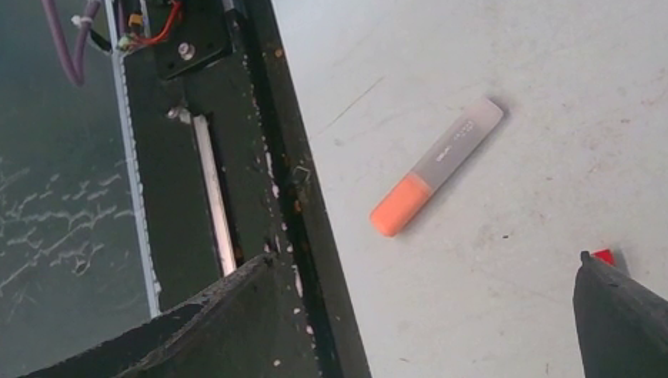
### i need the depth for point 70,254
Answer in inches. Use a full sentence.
In camera coordinates, point 70,254 has a depth of 21.9 inches.

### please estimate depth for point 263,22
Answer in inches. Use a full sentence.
From the lens, point 263,22 is about 21.5 inches away.

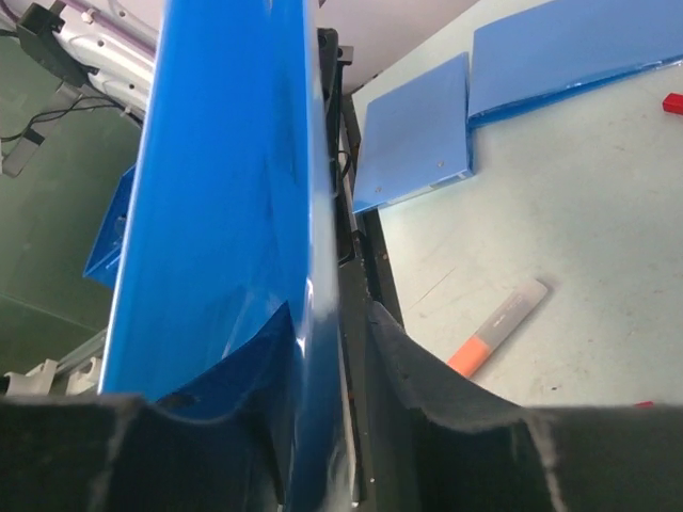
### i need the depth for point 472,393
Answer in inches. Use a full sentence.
In camera coordinates, point 472,393 has a depth of 3.1 inches.

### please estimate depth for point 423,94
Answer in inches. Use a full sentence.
From the lens, point 423,94 is about 25.2 inches away.

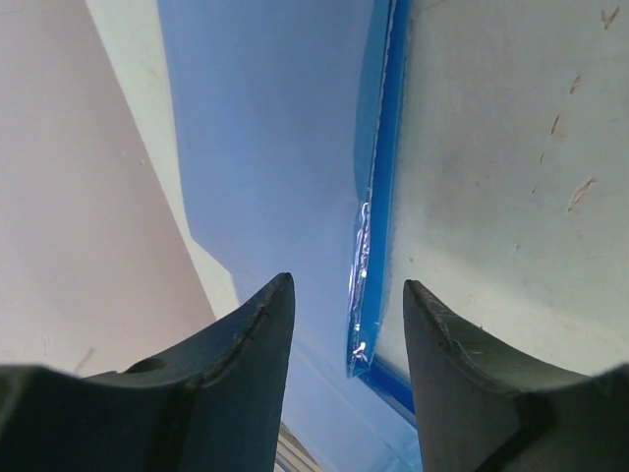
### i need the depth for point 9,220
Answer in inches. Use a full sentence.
In camera coordinates, point 9,220 has a depth of 15.3 inches.

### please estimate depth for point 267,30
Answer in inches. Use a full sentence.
From the lens, point 267,30 is about 7.1 inches away.

